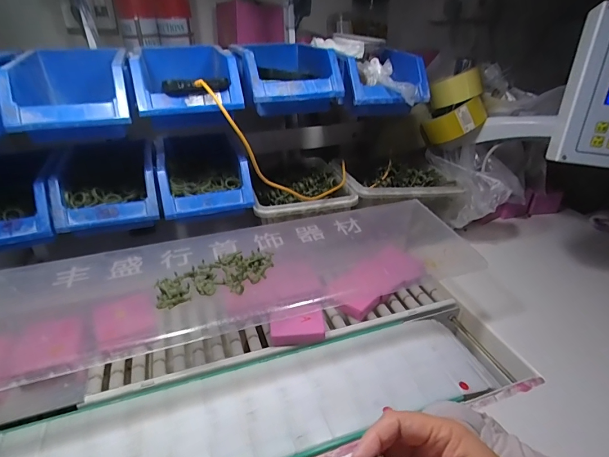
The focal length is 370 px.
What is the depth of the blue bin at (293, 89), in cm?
53.9
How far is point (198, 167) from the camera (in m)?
0.53
